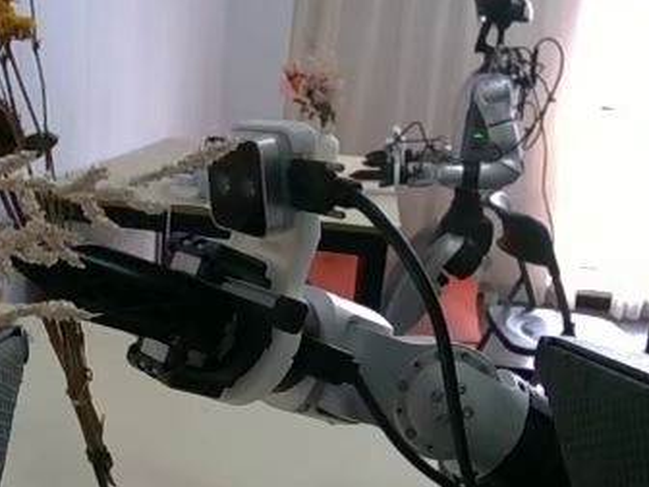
[request] Distance from camera to the spot at pixel x=493, y=484: does it exceed 60 centimetres? True or false?
[reply] False.
[request] Distance from camera to the spot at pixel x=209, y=343: does it exceed 70 centimetres? True or false?
[reply] False.
[request] Distance from camera to the spot at pixel x=534, y=426: does it exceed 19 centimetres? True or false?
[reply] True.
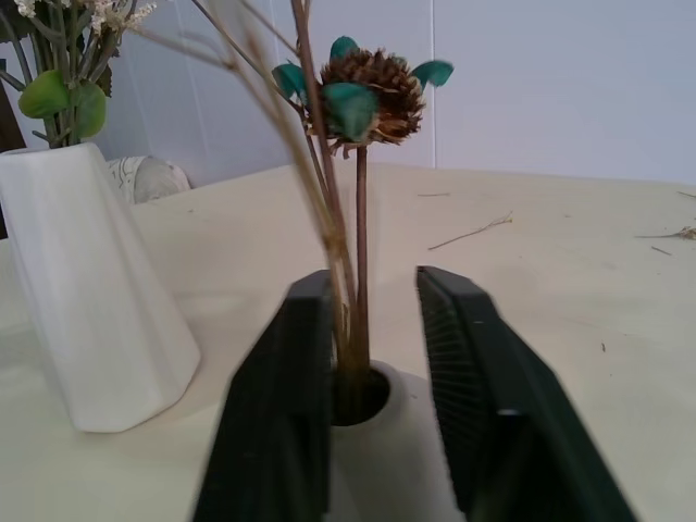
[request] Distance from camera to the spot at pixel x=520, y=358: does it exceed 5 centimetres? True or false?
[reply] True.
[request] Distance from camera to the spot at pixel x=97, y=85: does it exceed 9 centimetres? True or false?
[reply] True.
[request] Distance from camera to the spot at pixel x=61, y=196: does it exceed 14 centimetres? True or false?
[reply] True.
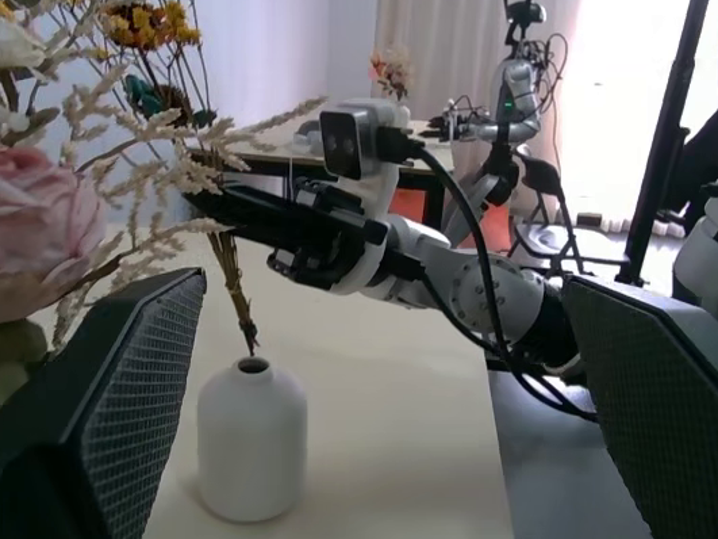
[request] Distance from camera to the spot at pixel x=153, y=165: does it exceed 7 centimetres? True or false?
[reply] True.
[request] Distance from camera to the spot at pixel x=33, y=285: does it exceed 6 centimetres? True or false?
[reply] True.
[request] Distance from camera to the spot at pixel x=487, y=427: does it exceed 74 centimetres? True or false?
[reply] False.
